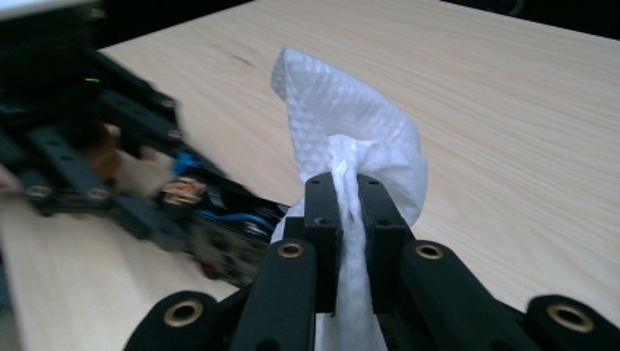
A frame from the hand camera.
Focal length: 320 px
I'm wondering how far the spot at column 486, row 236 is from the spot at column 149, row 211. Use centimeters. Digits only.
19.3
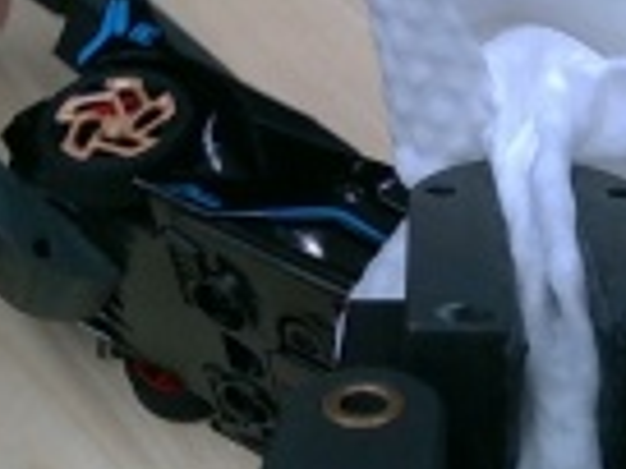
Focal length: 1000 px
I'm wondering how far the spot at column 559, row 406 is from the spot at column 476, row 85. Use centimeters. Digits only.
4.5
